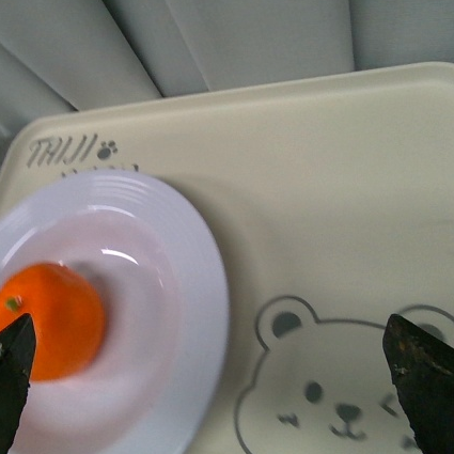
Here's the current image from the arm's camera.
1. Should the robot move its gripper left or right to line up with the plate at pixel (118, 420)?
Left
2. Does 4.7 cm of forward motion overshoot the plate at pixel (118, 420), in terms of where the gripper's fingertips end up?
No
